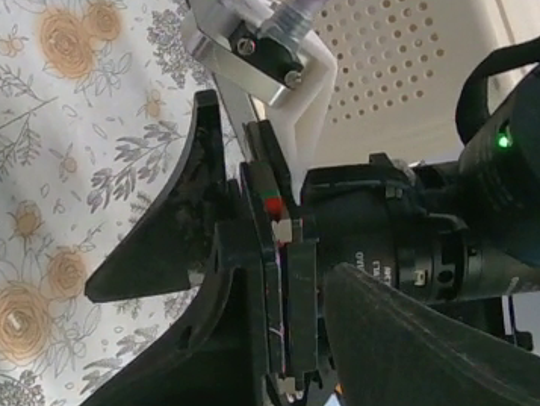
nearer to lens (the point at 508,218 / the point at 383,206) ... point at 508,218
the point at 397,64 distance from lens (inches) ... 17.7
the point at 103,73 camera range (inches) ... 16.0
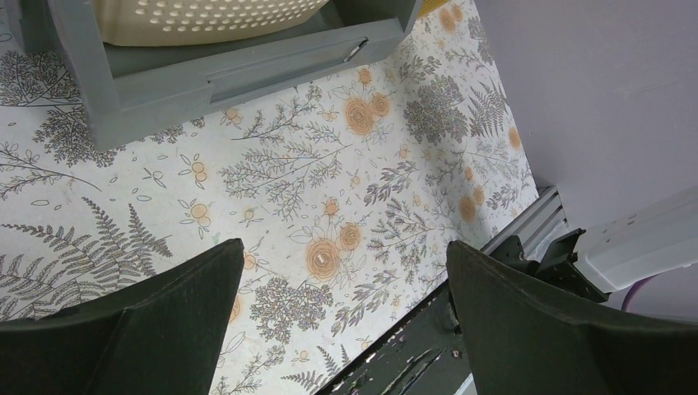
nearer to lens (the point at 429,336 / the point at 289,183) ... point at 289,183
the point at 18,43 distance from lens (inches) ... 9.3
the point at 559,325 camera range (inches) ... 2.8
